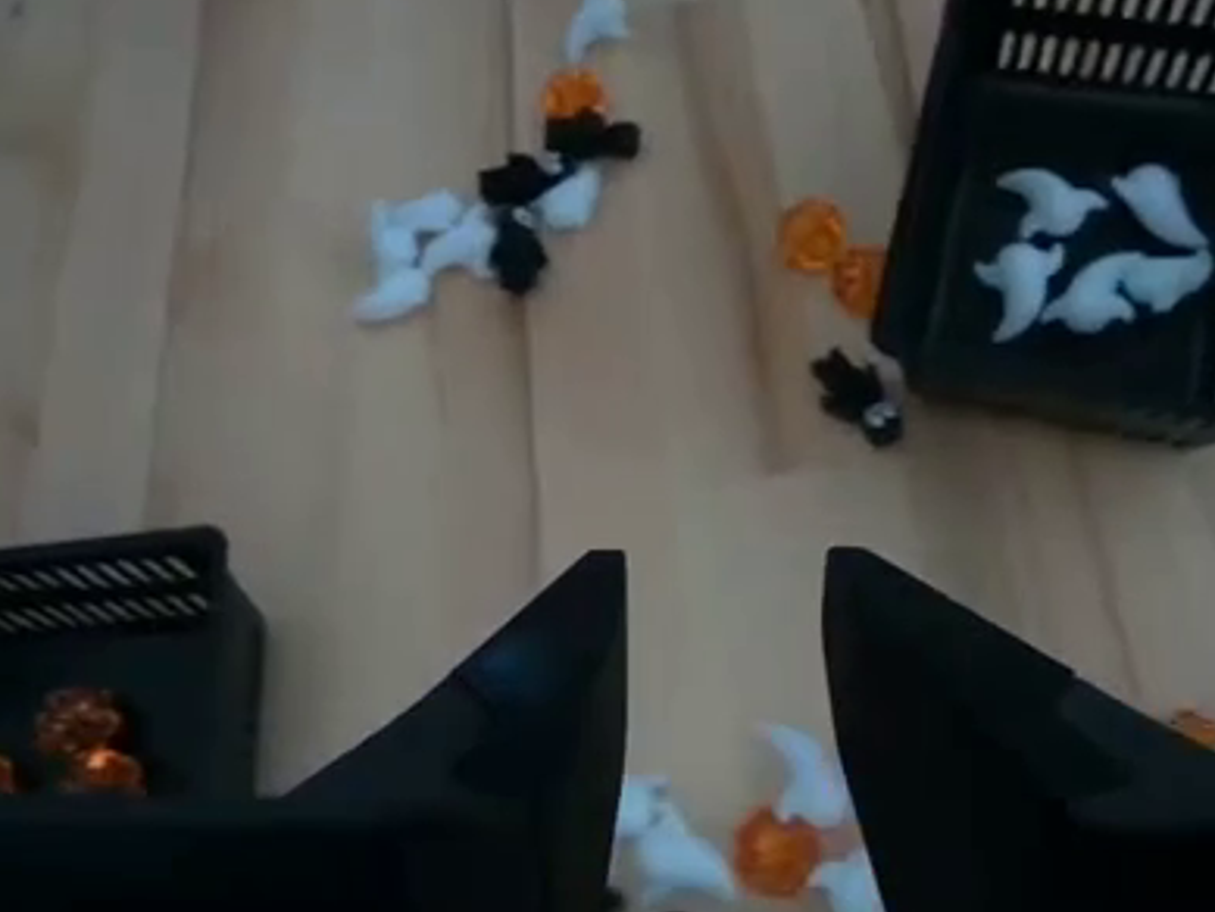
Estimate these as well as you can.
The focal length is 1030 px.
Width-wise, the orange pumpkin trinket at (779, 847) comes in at 0.8 inches.
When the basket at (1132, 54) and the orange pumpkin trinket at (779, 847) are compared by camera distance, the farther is the basket.
